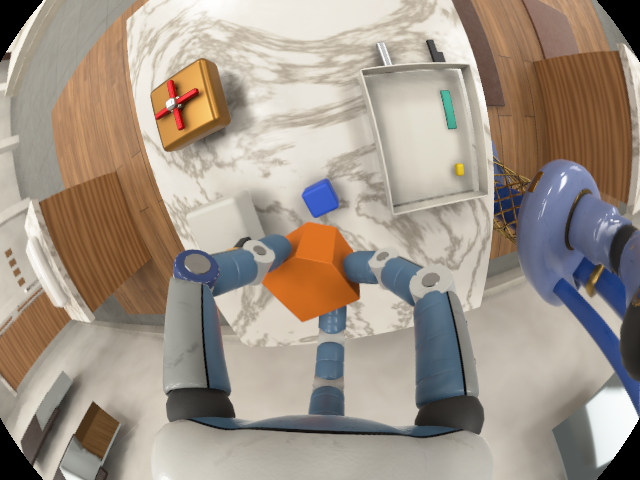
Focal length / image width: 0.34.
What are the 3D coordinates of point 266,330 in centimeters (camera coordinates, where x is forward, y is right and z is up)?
(52.2, -13.7, -23.2)

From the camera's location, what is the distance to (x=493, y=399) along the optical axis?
2.269ft

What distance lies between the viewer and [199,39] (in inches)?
9.38

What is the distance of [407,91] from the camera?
0.894ft

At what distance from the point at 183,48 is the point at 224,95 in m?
0.178

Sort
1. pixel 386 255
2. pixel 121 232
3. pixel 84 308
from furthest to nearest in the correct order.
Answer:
1. pixel 121 232
2. pixel 84 308
3. pixel 386 255

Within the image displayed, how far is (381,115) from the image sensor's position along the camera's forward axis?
0.968 feet

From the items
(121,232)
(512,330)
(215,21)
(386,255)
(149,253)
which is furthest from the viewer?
(149,253)

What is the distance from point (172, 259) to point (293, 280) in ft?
5.890

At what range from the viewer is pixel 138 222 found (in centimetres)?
136.1

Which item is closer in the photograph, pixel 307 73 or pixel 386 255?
pixel 386 255

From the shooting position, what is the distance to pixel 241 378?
1315 millimetres

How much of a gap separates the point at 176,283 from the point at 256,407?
4.941 feet

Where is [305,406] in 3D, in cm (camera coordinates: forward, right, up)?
(104.7, -8.6, -98.6)

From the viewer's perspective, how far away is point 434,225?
0.372 meters

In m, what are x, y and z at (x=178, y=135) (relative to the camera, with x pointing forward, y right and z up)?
(0.256, -0.210, 0.155)

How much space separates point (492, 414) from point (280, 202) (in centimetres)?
137.6

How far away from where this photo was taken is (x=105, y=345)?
182.4 centimetres

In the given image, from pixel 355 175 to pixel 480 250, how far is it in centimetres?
31.6

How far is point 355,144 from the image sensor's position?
323 mm

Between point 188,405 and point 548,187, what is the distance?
56.1 centimetres

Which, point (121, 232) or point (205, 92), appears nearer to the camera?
point (205, 92)

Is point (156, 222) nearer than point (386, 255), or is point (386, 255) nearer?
point (386, 255)
